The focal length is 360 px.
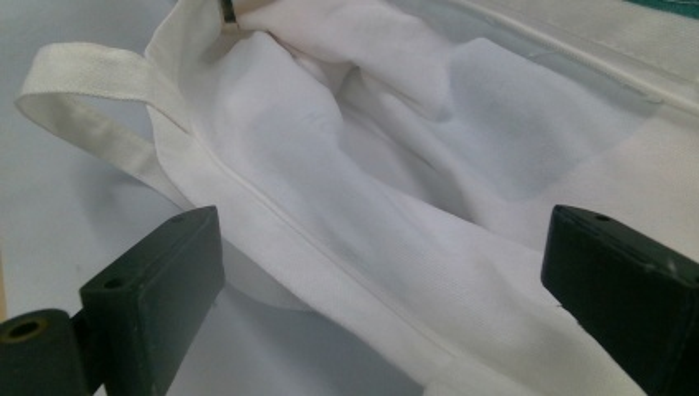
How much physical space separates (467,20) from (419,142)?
7.2 centimetres

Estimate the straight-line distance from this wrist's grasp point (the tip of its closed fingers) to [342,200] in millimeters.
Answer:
28

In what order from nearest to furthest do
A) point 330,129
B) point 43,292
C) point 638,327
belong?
point 638,327, point 330,129, point 43,292

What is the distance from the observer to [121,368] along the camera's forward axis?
61mm

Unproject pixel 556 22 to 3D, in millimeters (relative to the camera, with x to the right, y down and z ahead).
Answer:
(96, -81, 165)

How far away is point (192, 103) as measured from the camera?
0.641 ft

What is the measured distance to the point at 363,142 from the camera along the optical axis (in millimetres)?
217

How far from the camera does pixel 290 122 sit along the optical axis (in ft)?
0.530

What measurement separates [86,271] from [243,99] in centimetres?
12.5

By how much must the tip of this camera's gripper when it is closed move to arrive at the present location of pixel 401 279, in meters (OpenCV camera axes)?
(0.009, 0.021, 0.010)

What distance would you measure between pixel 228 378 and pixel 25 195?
7.47 inches

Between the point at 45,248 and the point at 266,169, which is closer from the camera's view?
the point at 266,169

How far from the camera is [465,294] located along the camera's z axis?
0.100 meters

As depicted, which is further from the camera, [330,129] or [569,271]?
[330,129]

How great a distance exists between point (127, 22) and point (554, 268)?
1.320ft

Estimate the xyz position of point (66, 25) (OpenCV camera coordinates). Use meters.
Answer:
(-0.275, -0.168, 0.347)

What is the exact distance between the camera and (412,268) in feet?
0.399

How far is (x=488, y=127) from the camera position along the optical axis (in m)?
0.182

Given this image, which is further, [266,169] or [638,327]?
[266,169]

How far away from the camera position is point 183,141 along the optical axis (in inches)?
6.62

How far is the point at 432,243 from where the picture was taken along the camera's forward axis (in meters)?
0.119

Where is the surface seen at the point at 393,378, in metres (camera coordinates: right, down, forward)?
(0.018, 0.074, 0.146)

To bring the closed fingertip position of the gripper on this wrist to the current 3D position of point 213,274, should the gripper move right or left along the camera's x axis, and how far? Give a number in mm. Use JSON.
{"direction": "left", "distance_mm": 42}

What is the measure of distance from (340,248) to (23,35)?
0.414 m

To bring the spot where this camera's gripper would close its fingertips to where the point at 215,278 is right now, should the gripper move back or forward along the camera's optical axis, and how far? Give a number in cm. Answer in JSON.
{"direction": "back", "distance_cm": 2.3}

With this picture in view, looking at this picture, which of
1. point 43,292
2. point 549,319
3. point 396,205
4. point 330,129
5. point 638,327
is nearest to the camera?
point 638,327

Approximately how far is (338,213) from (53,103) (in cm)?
16.9
